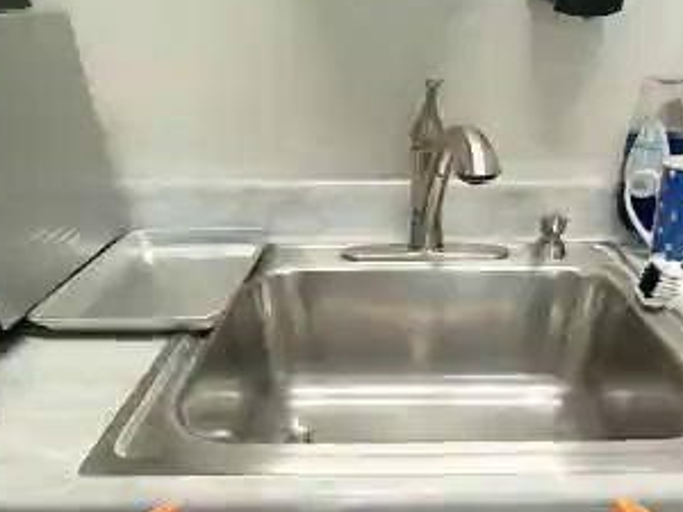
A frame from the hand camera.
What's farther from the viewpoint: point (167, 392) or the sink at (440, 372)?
The sink at (440, 372)
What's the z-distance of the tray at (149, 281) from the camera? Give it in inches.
29.9 inches
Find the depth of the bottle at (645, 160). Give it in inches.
29.6 inches
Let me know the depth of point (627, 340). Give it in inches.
24.4 inches
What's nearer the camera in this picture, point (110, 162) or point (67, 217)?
Point (67, 217)
